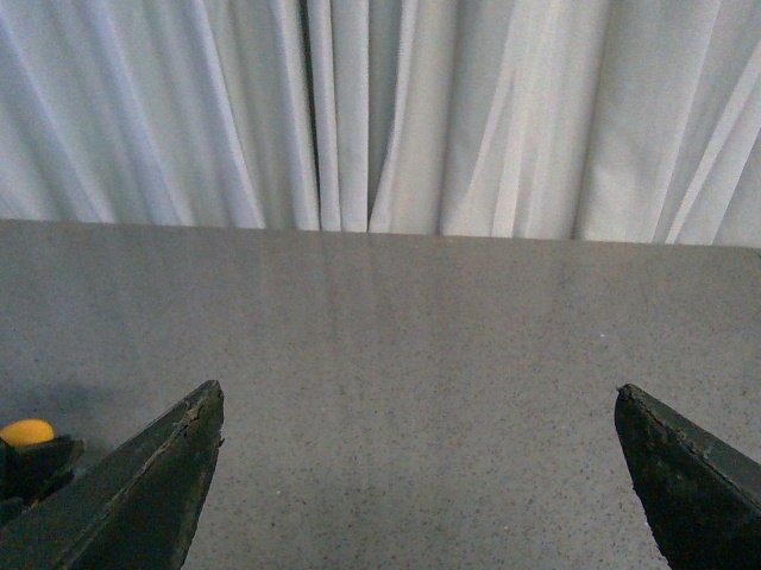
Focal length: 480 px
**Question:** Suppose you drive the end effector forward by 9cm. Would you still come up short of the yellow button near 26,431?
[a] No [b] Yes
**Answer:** [b]

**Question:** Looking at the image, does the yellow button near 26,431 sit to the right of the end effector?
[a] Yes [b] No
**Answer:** [b]

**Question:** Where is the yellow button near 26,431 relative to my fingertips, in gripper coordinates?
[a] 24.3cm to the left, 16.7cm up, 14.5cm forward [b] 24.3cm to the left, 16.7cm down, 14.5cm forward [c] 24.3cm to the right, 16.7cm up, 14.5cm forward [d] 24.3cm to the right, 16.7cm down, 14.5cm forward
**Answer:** [b]

